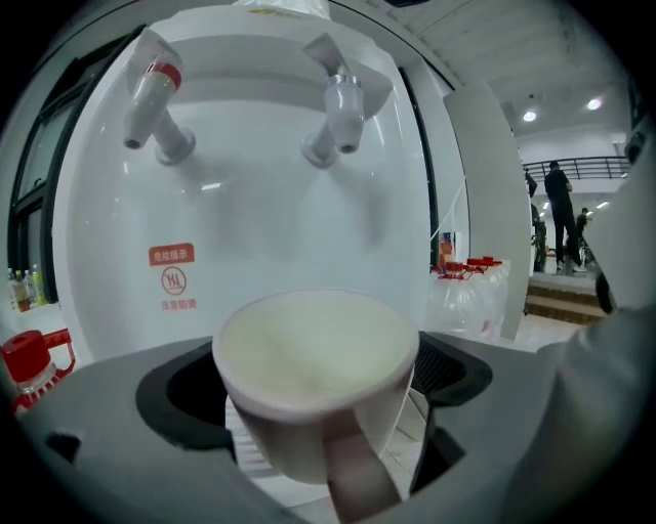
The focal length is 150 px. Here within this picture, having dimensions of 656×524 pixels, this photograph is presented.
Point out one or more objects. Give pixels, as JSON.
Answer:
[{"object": "cream paper cup", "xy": [315, 358]}, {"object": "red-marked tap", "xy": [153, 102]}, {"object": "water dispenser", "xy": [256, 234]}]

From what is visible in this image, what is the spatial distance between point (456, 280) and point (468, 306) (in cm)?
9.7

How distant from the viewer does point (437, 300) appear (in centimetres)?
45.4

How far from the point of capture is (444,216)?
102.1 centimetres

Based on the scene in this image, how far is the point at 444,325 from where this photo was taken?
1.334 ft

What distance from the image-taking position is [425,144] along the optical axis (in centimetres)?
100.4

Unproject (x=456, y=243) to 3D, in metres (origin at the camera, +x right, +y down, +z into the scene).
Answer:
(0.798, -0.121, 0.800)

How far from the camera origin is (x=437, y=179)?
3.339 feet

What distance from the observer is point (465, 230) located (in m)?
0.869

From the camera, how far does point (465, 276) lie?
460 millimetres

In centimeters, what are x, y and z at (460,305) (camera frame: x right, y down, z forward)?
(43.0, 14.0, 40.4)

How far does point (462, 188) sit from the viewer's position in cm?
84.4
